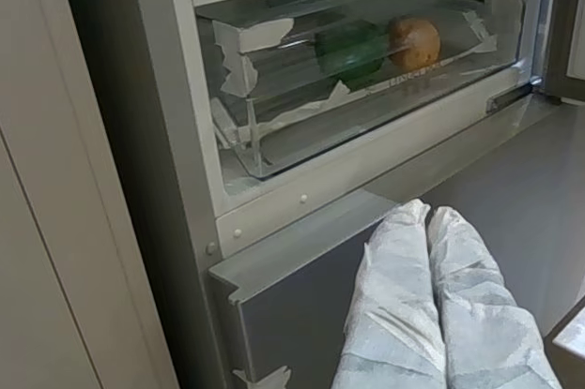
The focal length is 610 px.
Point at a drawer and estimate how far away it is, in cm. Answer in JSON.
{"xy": [372, 67], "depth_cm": 65.0}
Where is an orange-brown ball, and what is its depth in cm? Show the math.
Position in the image: (414, 42)
Edge pixels: (413, 17), (417, 69)
Size in the image = √((417 − 413)² + (69 − 17)²) = 52 px
True size ≈ 6.1 cm
Distance from the camera = focal length × true size / size in the image = 610 × 6.1 / 52 = 71.6 cm
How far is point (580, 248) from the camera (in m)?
1.440
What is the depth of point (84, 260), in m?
0.501
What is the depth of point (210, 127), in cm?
51.1
